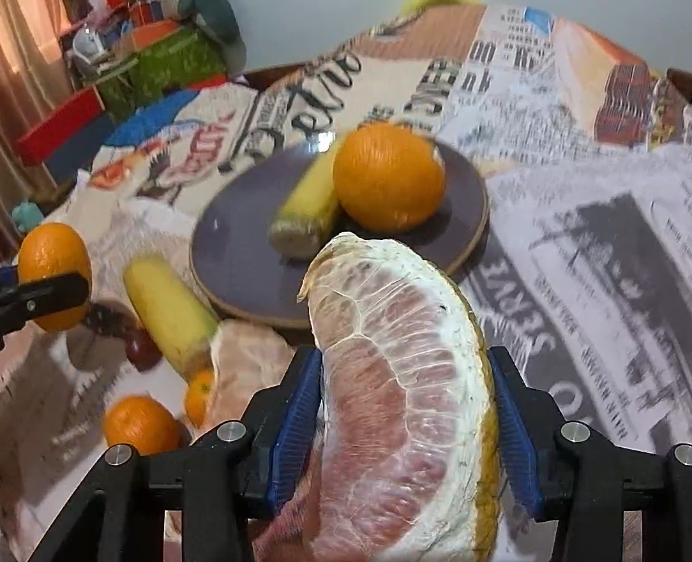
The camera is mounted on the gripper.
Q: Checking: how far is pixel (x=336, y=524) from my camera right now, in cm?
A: ~8.5cm
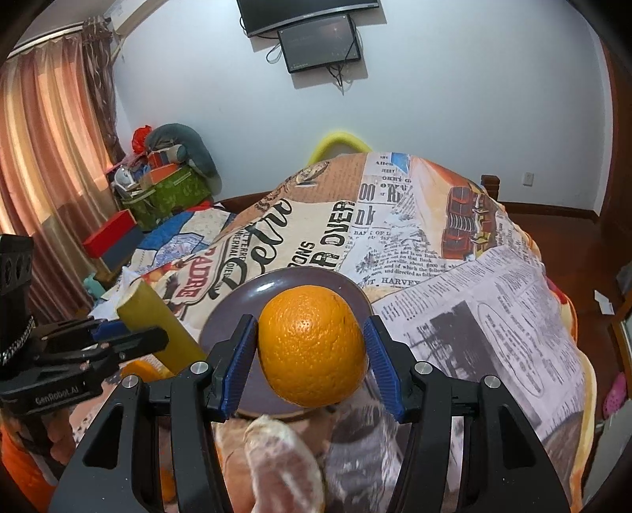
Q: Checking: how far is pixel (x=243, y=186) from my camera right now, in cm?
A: ~164.9cm
